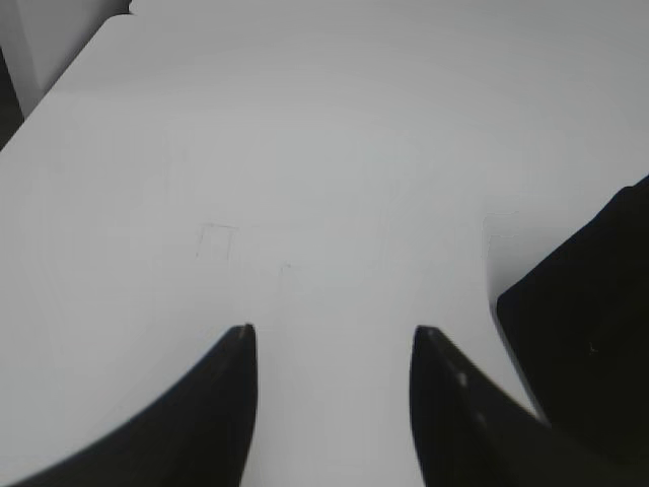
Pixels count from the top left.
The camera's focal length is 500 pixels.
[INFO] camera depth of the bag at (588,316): 0.289 m
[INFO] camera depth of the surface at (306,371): 0.312 m
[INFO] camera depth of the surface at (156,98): 0.478 m
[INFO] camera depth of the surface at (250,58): 0.548 m
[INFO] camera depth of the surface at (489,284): 0.376 m
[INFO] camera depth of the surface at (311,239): 0.384 m
